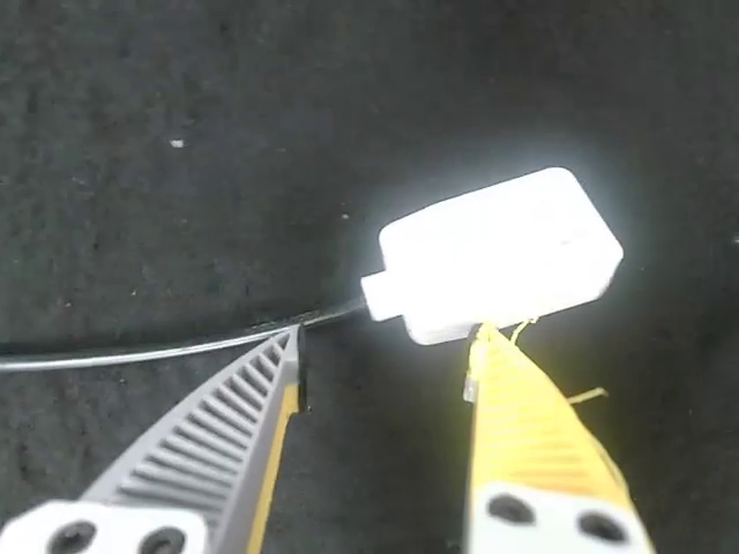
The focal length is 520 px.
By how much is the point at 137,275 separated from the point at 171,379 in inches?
1.19

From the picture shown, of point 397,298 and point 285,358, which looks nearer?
point 285,358

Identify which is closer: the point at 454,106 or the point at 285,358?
the point at 285,358

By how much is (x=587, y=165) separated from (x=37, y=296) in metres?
0.159

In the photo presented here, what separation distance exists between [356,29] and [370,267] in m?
0.067

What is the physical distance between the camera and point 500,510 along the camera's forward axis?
0.076 metres

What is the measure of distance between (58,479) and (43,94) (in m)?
0.105

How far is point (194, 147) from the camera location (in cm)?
14.4

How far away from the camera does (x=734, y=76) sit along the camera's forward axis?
0.517 feet

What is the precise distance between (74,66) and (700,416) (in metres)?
0.207

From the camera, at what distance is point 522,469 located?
0.276 ft

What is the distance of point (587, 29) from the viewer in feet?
0.503

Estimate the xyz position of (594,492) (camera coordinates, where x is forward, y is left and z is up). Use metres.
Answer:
(0.079, -0.036, -0.034)

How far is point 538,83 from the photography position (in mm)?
153

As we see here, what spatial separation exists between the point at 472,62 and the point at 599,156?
0.046 meters

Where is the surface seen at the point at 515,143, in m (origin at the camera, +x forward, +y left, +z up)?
(0.153, -0.046, 0.036)

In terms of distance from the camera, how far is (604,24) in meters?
0.154

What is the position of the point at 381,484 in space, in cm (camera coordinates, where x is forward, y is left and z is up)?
(15.5, -0.7, -6.3)

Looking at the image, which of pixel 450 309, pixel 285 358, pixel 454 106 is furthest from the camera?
pixel 454 106

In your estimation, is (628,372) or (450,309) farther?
(628,372)

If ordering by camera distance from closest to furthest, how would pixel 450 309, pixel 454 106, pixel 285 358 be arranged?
pixel 285 358 < pixel 450 309 < pixel 454 106

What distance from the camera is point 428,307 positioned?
130mm

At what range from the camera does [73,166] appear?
0.465 feet
